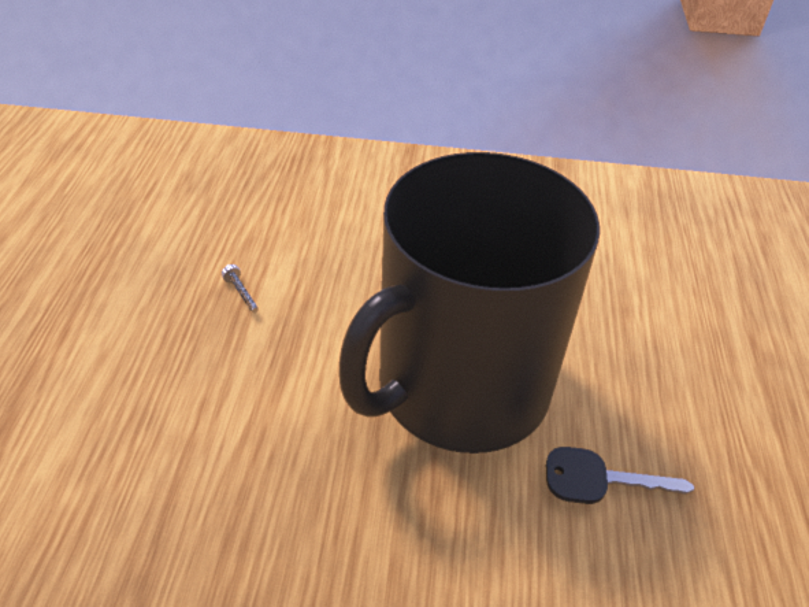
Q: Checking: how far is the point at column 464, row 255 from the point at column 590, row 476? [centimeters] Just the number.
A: 10.7
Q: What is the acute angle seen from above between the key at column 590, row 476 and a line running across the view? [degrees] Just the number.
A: 6
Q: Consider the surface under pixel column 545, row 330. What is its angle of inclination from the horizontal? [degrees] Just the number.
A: 90
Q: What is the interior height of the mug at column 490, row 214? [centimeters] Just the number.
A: 9.4
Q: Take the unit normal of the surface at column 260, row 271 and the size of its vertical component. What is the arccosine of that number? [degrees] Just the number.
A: 0
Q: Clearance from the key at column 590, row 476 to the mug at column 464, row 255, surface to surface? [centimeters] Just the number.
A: 1.2
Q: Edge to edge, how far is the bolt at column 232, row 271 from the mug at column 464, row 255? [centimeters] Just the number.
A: 6.5
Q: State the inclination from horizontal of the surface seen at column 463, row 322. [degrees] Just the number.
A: 90
